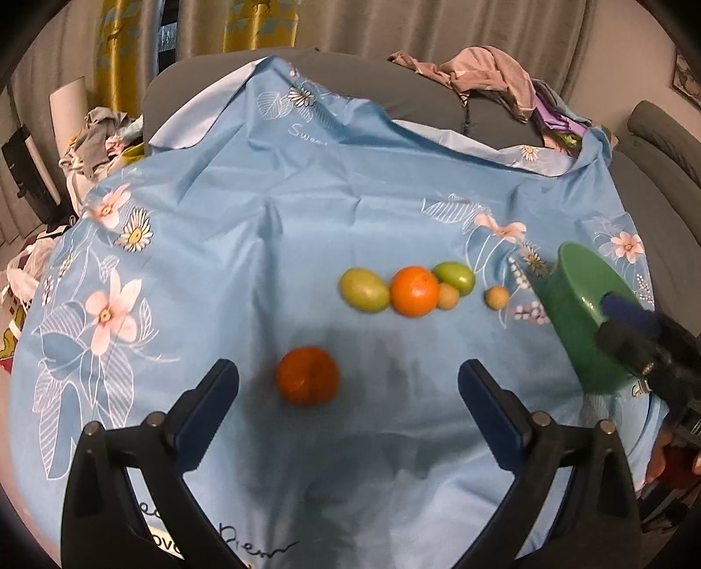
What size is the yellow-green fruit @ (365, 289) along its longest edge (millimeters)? Around 48 millimeters, longest side.
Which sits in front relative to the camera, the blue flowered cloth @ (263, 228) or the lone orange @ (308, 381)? Should be the lone orange.
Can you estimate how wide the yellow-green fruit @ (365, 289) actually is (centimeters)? Approximately 3.4 centimeters.
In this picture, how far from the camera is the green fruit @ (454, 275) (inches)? Roughly 10.0 inches.
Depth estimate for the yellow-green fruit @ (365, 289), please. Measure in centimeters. 22.1 centimeters, roughly.
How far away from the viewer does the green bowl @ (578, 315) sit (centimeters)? Estimated at 18.7 centimeters.
